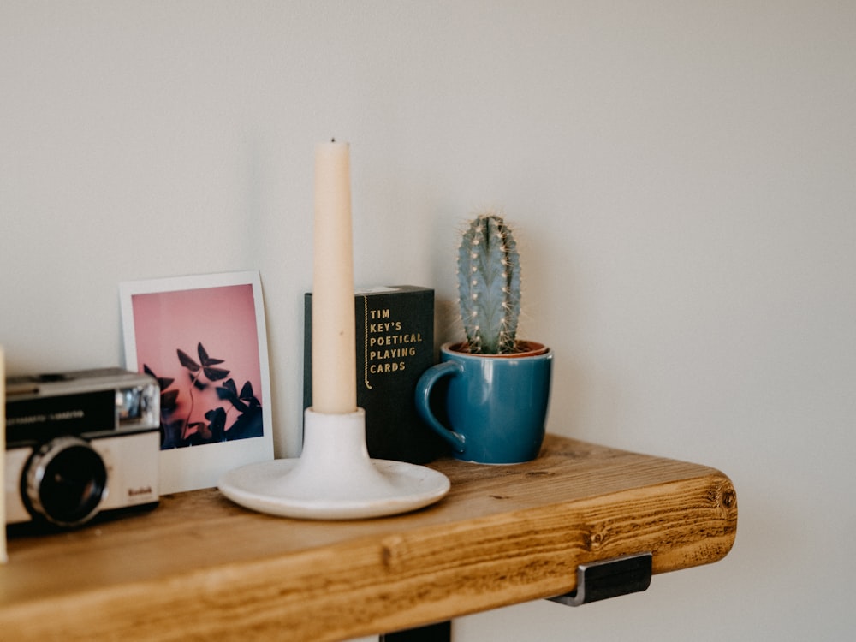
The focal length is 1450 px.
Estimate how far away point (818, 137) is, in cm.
102.2
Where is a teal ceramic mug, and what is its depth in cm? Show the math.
Location: (488, 403)
Edge pixels: (416, 398), (548, 405)
Size in pixels = sqrt((548 - 416)**2 + (405 - 398)**2) = 132 px
Real size ~ 7.2 cm
Distance = focal length * real size / size in pixels = 1450 * 7.2 / 132 = 79.1 cm
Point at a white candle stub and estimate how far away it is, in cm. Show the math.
Location: (333, 286)
Edge pixels: (330, 142), (333, 412)
Size in pixels = sqrt((333 - 330)**2 + (412 - 142)**2) = 270 px
Real size ~ 13.0 cm
Distance = focal length * real size / size in pixels = 1450 * 13.0 / 270 = 69.8 cm
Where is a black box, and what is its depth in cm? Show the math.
Location: (389, 369)
Edge pixels: (378, 287), (399, 460)
Size in pixels = sqrt((399 - 378)**2 + (460 - 287)**2) = 174 px
Real size ~ 9.4 cm
Distance = focal length * real size / size in pixels = 1450 * 9.4 / 174 = 78.3 cm
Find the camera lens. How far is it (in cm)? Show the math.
Location: (66, 481)
Edge pixels: (59, 525), (73, 437)
Size in pixels = sqrt((73 - 59)**2 + (525 - 437)**2) = 89 px
Real size ~ 4.0 cm
Distance = focal length * real size / size in pixels = 1450 * 4.0 / 89 = 65.2 cm
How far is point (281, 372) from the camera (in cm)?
77.5
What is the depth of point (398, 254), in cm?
81.8
